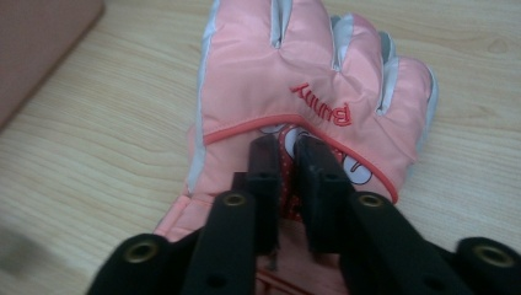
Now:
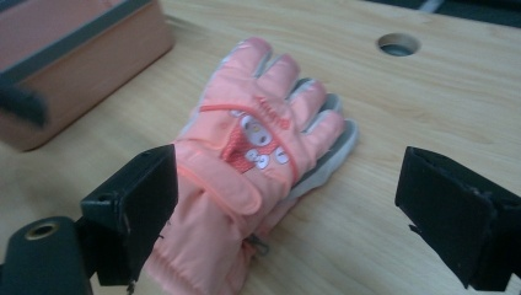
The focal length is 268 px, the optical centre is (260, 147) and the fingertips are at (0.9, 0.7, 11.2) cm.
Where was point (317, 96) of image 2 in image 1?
[374, 40]
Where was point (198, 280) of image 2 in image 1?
out of view
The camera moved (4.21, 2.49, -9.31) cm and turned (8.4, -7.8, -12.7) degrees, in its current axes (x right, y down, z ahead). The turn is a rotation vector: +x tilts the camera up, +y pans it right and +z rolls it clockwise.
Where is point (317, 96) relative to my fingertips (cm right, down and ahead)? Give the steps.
Same point in image 1: (374, 40)
Lens distortion: small
Corrected for the turn = (374, 40) rotated by (-8.4, 7.8, 12.7) degrees = (432, 109)
Parallax in x = 432 - 317 = 115 px
Pixels from centre = 432 - 260 = 172 px
Depth = (focal length * move right - pixels from centre * move ahead) / parallax = (268 * 4.21 - 172 * (-9.31)) / 115 = (1128.28 - (-1601.32)) / 115 = 2729.6 / 115 = 23.7 cm
Right of the camera = (x - centre x) * depth / focal length = (317 - 260) * 23.7 / 268 = 5.0 cm
Down from the camera = (y - centre y) * depth / focal length = (96 - 147) * 23.7 / 268 = -4.5 cm
Offset = (right, down, depth) - fingertips = (5.0, -4.5, 23.7) - (0.9, 0.7, 11.2) = (4.1, -5.2, 12.5) cm
Between the fingers? no
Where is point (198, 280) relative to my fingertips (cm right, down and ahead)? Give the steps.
Same point in image 1: out of view, so can't triangulate
Estimated depth ≈ 14.5 cm
Right of the camera = (x - centre x) * depth / focal length = (198 - 260) * 14.5 / 268 = -3.4 cm
Down from the camera = (y - centre y) * depth / focal length = (280 - 147) * 14.5 / 268 = 7.2 cm
Offset = (right, down, depth) - fingertips = (-3.4, 7.2, 14.5) - (0.9, 0.7, 11.2) = (-4.3, 6.5, 3.3) cm
Between the fingers? no
